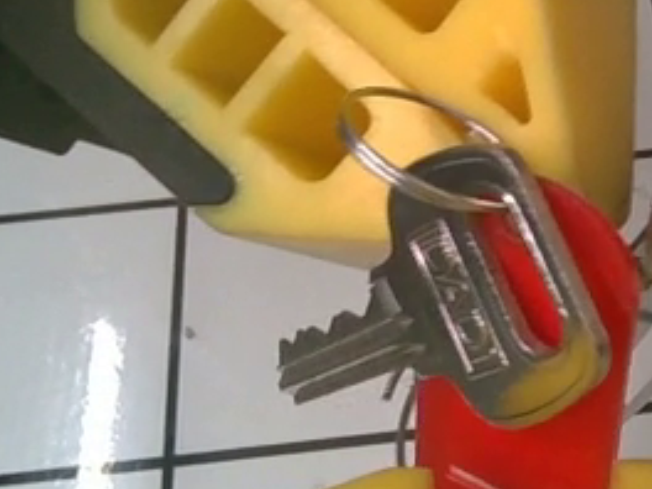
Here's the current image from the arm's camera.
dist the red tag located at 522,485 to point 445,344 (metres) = 0.016
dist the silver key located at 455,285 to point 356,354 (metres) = 0.016
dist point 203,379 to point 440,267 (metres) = 0.276
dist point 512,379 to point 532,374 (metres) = 0.002
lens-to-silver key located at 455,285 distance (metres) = 0.090
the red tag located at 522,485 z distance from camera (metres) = 0.096
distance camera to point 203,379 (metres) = 0.359
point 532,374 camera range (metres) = 0.085
